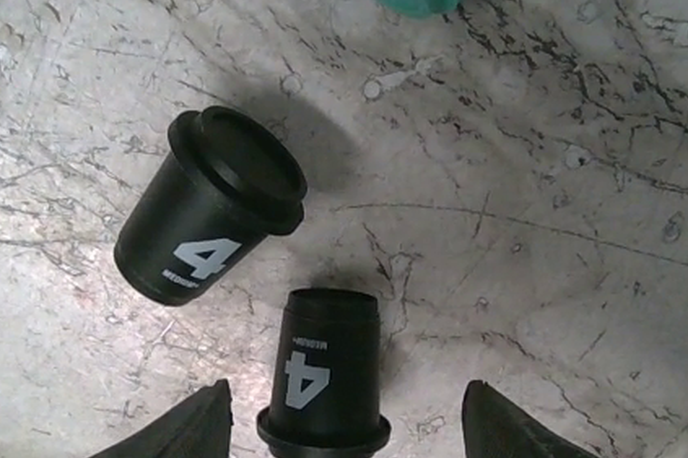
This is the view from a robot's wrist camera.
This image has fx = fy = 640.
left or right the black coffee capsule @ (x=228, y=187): Left.
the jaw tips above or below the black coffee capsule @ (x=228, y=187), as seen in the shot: Below.
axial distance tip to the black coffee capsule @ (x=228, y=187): 1.1 inches.
